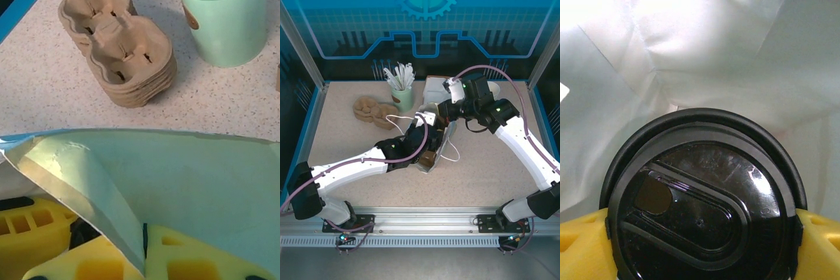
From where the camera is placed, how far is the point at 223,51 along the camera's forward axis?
0.425m

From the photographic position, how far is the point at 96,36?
44.7 cm

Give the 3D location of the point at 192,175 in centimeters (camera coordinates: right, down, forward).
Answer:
(2.1, 1.4, 12.7)

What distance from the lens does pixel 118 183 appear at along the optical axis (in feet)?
0.323

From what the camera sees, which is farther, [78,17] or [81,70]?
[81,70]

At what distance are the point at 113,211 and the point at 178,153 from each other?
5.2cm

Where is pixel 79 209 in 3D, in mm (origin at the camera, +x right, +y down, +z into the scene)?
(-15, 17, 78)

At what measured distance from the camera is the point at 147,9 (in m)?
0.553

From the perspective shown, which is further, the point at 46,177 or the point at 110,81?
the point at 110,81

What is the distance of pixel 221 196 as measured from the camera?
0.442 feet

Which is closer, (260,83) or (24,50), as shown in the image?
(260,83)

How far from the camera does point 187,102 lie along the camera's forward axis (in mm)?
460

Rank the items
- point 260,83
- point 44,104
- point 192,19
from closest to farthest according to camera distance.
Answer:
point 192,19
point 260,83
point 44,104

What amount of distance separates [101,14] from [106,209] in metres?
0.478

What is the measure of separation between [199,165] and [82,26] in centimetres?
41.0

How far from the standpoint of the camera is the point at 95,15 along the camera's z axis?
0.502 m

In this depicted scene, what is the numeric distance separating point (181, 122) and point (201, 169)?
0.323 meters

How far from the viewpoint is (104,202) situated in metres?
0.081

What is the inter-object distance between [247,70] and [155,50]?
136 mm

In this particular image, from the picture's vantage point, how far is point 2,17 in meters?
0.698

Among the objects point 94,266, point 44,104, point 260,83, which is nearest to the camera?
point 94,266

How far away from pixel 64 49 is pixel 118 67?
18.3 centimetres

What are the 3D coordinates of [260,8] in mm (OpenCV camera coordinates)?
(146, -160, 377)
